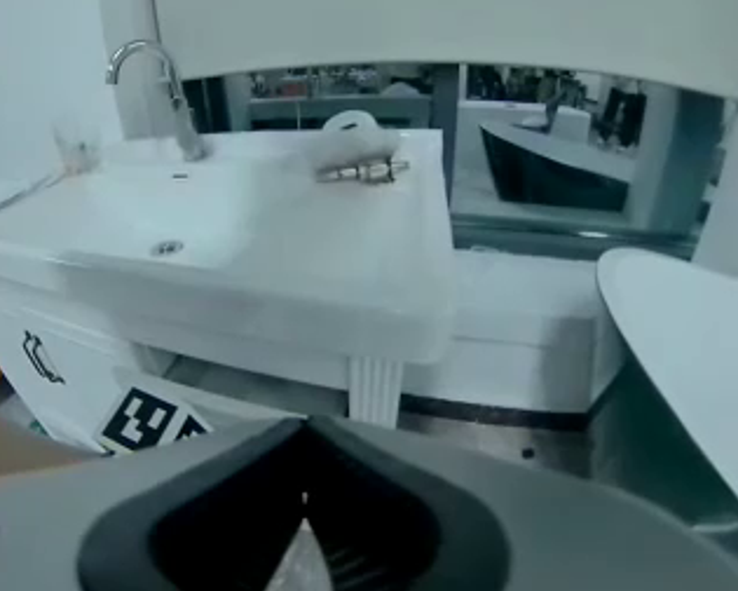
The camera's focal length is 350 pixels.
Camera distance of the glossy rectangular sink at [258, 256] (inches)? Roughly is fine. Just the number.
15
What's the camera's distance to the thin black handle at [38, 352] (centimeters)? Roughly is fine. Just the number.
50
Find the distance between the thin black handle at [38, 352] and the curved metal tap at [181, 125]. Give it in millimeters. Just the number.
526
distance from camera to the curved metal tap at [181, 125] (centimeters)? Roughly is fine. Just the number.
57
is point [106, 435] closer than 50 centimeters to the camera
Yes.
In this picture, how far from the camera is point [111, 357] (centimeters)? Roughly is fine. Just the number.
43
